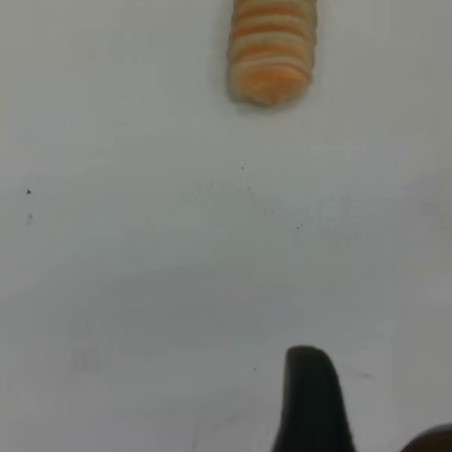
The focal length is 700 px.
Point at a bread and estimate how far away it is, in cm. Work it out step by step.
Pixel: (275, 28)
Edges: (231, 28), (316, 32)
Apparent size = sqrt((316 - 231)^2 + (32 - 28)^2) = 85 px
Physical size: about 6.3 cm
Depth = focal length * physical size / apparent size = 700 * 6.3 / 85 = 51.9 cm
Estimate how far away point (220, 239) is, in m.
0.484
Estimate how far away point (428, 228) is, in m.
0.480
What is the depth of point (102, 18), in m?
0.581
